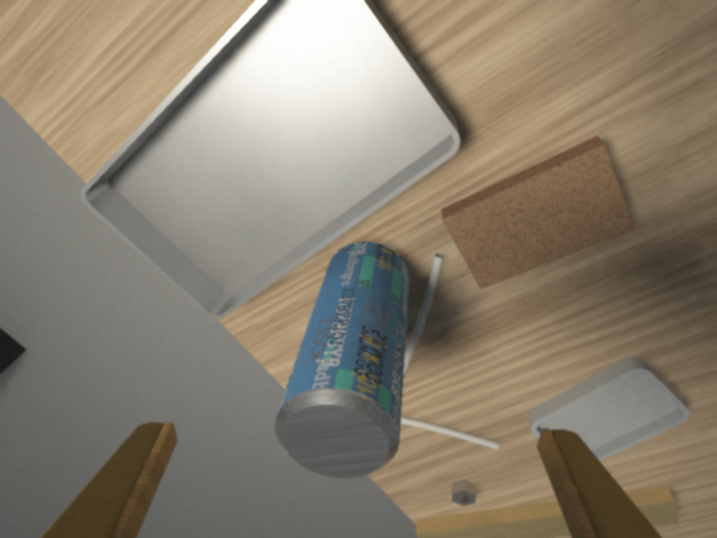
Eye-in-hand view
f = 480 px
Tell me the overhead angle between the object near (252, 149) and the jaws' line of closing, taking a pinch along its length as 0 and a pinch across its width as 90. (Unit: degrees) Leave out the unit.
40
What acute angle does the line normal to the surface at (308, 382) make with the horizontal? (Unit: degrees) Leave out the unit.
0
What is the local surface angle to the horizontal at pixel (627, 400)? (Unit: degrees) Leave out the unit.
0
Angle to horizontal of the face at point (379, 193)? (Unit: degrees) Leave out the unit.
89
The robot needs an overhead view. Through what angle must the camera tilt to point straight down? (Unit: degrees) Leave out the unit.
32
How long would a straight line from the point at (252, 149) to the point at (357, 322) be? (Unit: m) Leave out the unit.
0.12
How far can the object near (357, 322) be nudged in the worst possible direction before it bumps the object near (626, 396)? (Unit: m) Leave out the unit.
0.14
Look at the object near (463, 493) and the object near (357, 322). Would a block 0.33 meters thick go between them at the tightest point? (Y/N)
N
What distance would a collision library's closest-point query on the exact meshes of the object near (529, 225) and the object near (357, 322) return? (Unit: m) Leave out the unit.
0.03
